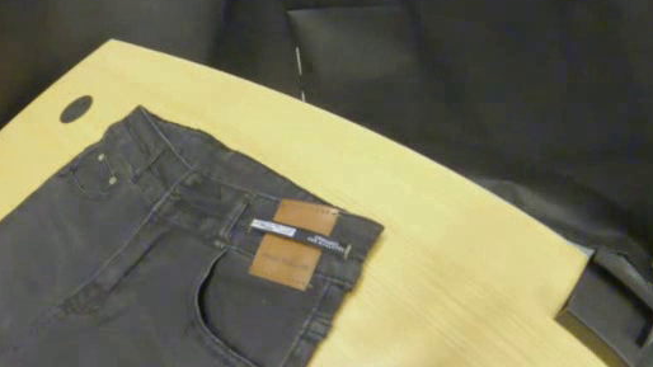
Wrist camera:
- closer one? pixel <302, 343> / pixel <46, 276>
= pixel <302, 343>
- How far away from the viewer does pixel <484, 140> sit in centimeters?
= 99.4
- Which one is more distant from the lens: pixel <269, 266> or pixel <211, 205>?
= pixel <211, 205>
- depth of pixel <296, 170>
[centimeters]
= 32.9
